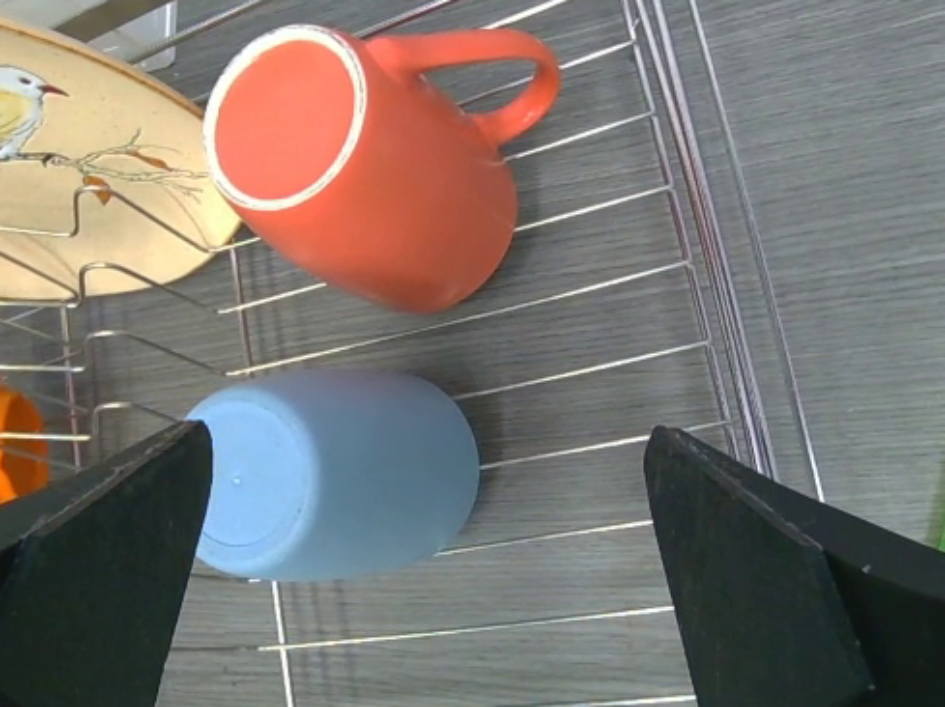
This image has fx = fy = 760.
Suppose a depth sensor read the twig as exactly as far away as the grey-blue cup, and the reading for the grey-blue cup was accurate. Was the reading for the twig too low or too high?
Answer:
Too low
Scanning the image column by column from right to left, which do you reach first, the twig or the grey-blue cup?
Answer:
The grey-blue cup
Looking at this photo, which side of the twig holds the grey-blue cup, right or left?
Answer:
Right
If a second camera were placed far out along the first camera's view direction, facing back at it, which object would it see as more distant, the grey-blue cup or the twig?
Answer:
The grey-blue cup
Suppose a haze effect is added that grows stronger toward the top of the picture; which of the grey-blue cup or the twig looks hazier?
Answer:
The twig
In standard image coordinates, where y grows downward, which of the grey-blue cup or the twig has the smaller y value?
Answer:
The twig
